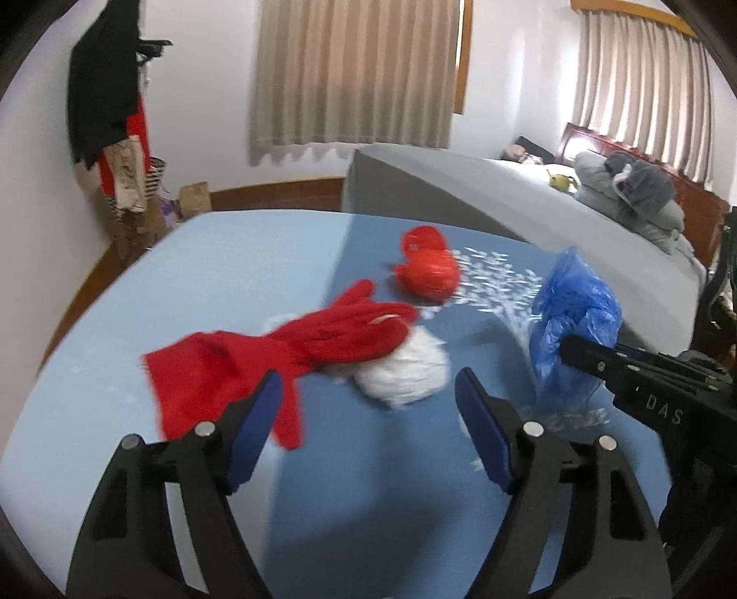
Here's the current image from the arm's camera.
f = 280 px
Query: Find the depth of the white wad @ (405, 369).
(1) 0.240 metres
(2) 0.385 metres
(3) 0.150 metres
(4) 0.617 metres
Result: (3)
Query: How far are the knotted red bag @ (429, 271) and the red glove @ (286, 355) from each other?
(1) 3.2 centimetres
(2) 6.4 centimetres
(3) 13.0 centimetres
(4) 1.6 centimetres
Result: (3)
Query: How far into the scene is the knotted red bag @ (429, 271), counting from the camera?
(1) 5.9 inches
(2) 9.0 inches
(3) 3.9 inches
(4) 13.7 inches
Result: (2)
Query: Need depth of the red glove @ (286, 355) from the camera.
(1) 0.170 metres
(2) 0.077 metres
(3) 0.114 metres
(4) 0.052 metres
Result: (1)
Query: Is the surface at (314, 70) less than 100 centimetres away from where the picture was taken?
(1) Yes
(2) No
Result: (2)
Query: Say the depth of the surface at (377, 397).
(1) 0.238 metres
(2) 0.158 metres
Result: (2)
